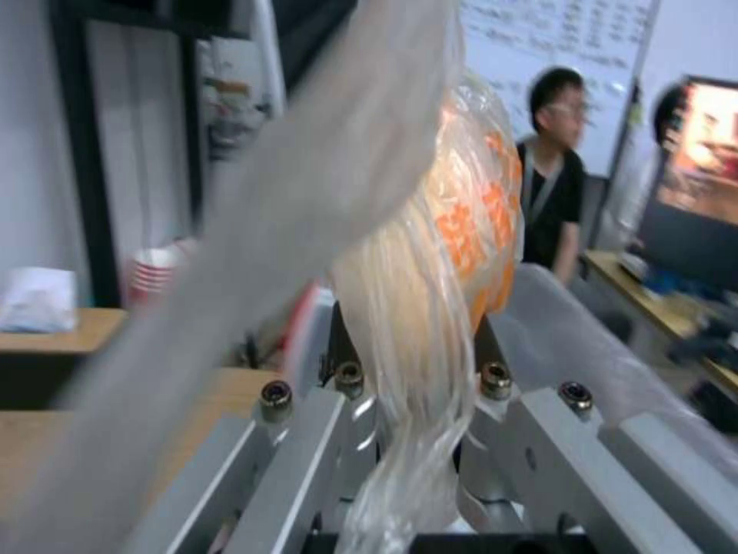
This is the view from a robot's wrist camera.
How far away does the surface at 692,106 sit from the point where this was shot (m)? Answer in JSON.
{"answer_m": 0.938}
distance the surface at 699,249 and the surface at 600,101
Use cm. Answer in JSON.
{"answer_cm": 159.3}
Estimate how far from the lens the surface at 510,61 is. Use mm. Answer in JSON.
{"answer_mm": 2160}
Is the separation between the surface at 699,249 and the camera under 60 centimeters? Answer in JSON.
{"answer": false}
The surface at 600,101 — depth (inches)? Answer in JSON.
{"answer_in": 88.4}
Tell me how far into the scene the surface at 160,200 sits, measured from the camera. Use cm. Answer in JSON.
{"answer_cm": 104.6}
